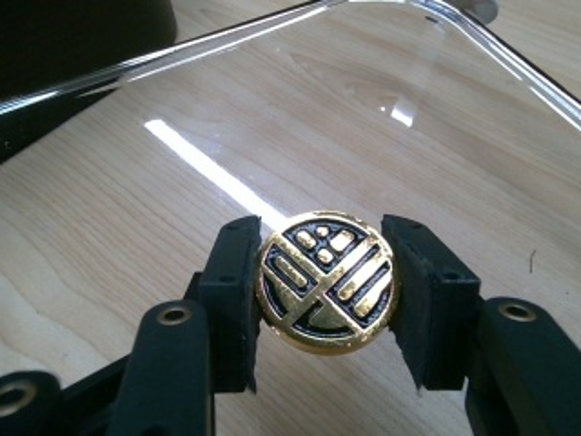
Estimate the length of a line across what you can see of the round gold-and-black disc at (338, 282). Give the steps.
True size ~ 2.8 cm
Opposite edges: (258, 282), (394, 282)
Apparent size = 394 - 258 = 136 px
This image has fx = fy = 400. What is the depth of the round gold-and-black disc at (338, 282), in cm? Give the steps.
Depth = focal length * true size / apparent size = 400 * 2.8 / 136 = 8.2 cm
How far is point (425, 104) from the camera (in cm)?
19.8
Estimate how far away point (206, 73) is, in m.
0.216
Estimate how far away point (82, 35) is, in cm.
18.0
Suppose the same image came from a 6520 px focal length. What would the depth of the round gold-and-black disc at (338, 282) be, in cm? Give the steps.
Depth = focal length * true size / apparent size = 6520 * 2.8 / 136 = 134.2 cm
